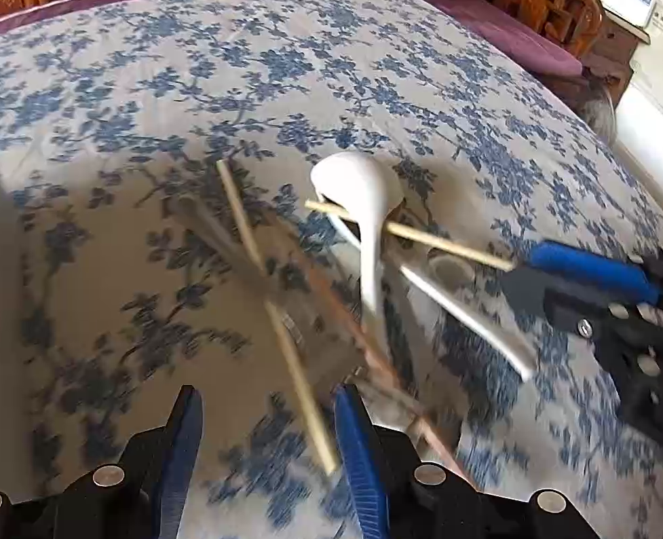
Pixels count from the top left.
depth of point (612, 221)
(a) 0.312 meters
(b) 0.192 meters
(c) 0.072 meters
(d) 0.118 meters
(a)
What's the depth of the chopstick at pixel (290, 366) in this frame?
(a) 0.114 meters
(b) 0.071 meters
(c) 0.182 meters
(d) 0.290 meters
(c)
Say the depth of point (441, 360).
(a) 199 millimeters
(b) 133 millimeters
(a)
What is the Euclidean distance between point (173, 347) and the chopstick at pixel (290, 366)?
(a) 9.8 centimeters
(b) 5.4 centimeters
(b)
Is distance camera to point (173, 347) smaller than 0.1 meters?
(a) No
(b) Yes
(a)
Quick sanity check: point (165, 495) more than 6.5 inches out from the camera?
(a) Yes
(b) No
(b)
